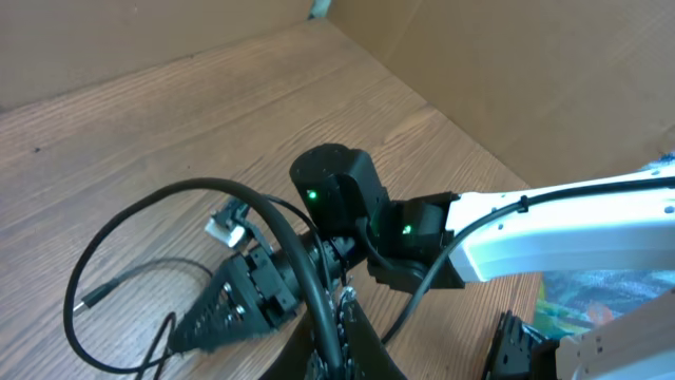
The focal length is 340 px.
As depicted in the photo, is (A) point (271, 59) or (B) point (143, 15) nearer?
(B) point (143, 15)

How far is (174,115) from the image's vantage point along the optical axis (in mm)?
566

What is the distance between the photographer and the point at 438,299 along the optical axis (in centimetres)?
56.4

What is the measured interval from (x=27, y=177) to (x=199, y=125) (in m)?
0.24

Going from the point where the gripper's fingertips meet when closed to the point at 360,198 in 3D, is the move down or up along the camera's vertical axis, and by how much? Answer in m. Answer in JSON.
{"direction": "up", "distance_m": 0.027}

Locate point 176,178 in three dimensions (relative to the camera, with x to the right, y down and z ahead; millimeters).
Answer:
(-239, -17, 504)

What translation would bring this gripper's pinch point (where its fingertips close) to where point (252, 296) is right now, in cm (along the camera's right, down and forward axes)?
(-6.8, 5.0, 17.8)

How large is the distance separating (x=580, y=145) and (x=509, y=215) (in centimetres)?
67.4

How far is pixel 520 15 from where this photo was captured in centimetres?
70.8

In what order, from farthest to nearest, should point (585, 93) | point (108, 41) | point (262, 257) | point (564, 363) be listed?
point (585, 93)
point (108, 41)
point (564, 363)
point (262, 257)

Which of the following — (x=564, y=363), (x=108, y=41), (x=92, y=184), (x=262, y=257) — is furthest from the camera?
(x=108, y=41)

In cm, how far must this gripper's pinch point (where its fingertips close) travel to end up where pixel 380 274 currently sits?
22.0

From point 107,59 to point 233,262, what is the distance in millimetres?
453

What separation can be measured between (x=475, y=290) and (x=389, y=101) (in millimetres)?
473

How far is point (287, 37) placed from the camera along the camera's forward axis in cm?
82.4

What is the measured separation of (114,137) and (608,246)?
1.939 feet

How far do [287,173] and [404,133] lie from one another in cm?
32.7

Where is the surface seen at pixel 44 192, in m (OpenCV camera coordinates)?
(-0.366, 0.003, 0.422)

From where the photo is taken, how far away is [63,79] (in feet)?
1.62

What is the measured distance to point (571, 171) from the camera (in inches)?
31.85

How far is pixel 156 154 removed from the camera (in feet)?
1.68

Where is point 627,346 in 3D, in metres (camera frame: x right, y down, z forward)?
(0.248, 0.134, 0.292)

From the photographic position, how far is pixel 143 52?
572 millimetres

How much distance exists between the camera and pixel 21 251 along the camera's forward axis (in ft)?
1.25

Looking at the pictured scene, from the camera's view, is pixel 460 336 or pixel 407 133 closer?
pixel 460 336

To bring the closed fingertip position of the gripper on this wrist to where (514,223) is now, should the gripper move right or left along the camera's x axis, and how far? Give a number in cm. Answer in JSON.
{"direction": "right", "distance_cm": 13.0}

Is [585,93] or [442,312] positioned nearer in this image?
[442,312]
